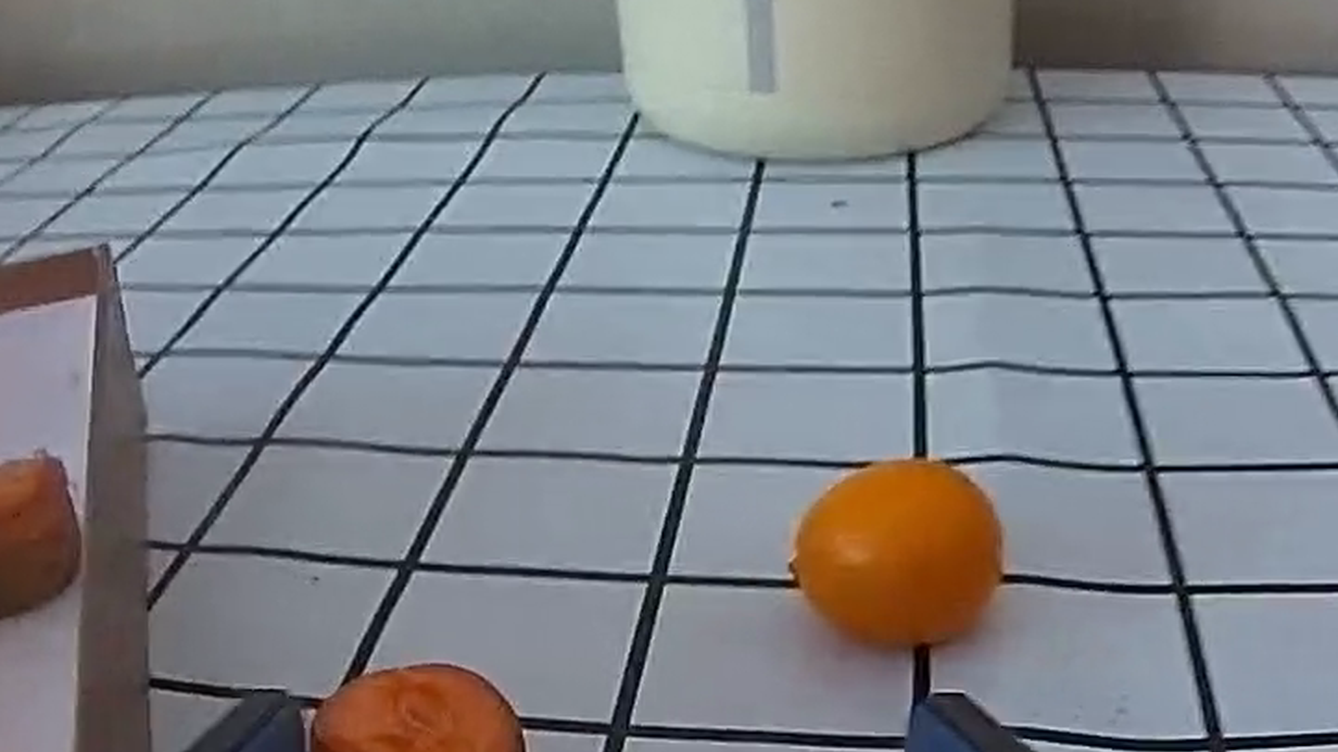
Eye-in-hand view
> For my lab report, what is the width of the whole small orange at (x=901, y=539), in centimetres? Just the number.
3.4
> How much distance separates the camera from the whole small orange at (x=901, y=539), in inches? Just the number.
8.4
